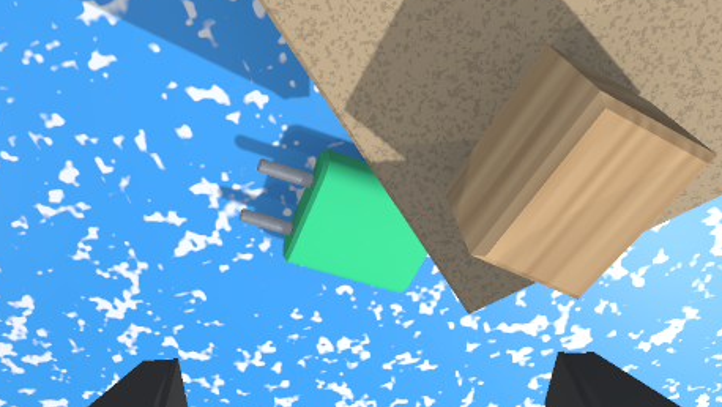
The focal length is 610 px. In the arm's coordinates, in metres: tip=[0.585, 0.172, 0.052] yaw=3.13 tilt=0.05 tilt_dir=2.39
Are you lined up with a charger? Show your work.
Charger: pixel (344, 224)
Where the gripper would land: (344, 237)
Error right in the image ~ 0.000 m
Error up in the image ~ 0.005 m
Image right, in the arm's axes = (cos(yaw), sin(yaw)) = (cos(3.13), sin(3.13)) = (-1.000, 0.012)
Image up, in the arm's axes = (-sin(yaw), cos(yaw)) = (-0.012, -1.000)
Move = error right * image right + error up * image up = 0.000 * (-1.000, 0.012) + 0.005 * (-0.012, -1.000) = (0.000, -0.005) m
New position = tip + move = (0.585, 0.172) + (0.000, -0.005) = (0.585, 0.167) m
Distance to move = sqrt(0.000**2 + (-0.005)**2) = 0.005 m
Lined up (within 0.02 m)? 0.005 < 0.02, so yes
